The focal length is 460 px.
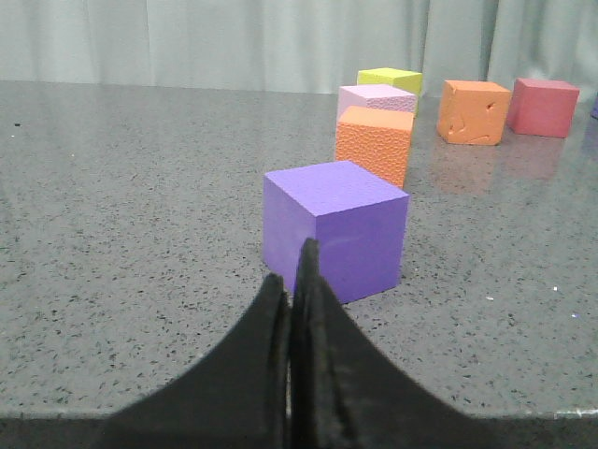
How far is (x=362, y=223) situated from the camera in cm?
23.4

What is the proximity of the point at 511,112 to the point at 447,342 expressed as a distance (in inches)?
18.24

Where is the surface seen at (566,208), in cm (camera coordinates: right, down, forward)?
(21.7, 0.4, 37.7)

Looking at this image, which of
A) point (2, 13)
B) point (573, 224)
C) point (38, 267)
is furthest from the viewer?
point (2, 13)

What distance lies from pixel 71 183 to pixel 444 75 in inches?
23.38

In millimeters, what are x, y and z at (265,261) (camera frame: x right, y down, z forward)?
(-21, 36, 284)

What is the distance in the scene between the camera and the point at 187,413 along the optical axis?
0.059 meters

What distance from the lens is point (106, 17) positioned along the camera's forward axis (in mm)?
704

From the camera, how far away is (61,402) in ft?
0.611

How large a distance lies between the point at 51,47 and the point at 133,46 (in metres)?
0.127

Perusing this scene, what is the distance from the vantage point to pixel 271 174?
0.264m

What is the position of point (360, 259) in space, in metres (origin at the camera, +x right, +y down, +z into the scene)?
(0.032, 0.030, 0.244)

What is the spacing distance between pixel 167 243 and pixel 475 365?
196 millimetres

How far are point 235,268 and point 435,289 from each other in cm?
11.9

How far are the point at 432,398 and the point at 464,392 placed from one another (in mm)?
152

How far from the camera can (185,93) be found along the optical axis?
0.713 m

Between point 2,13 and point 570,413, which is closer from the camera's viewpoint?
point 570,413

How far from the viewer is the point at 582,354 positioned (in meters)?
0.224

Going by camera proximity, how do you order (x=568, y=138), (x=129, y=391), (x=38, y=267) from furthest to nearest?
1. (x=568, y=138)
2. (x=38, y=267)
3. (x=129, y=391)

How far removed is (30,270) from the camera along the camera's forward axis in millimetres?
268

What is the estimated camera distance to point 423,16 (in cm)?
71.7

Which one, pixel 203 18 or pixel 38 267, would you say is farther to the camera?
pixel 203 18

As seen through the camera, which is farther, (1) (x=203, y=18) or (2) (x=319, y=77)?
(2) (x=319, y=77)
